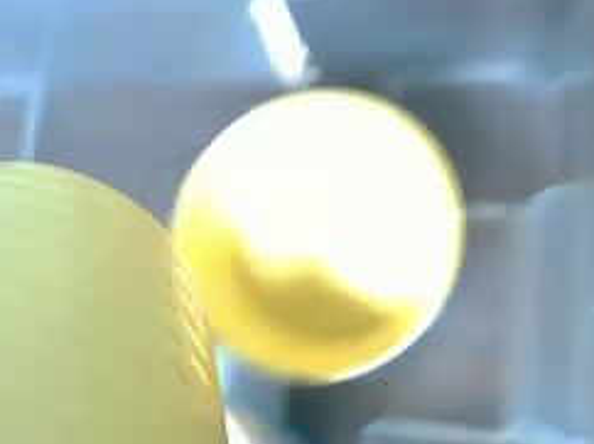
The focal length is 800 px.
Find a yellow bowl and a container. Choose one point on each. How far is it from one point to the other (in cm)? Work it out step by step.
Yellow bowl: pixel (320, 212), depth ≈ 37.3 cm
Container: pixel (69, 45), depth ≈ 40.9 cm
Gap in the image plane ≈ 15.1 cm
Depth gap = 40.9 - 37.3 = 3.6 cm
Total distance = sqrt(gap in the image plane^2 + depth gap^2) = sqrt(15.1^2 + 3.6^2) = 15.5 cm
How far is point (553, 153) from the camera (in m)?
0.369
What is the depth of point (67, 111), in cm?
45.3
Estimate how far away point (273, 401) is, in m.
0.391
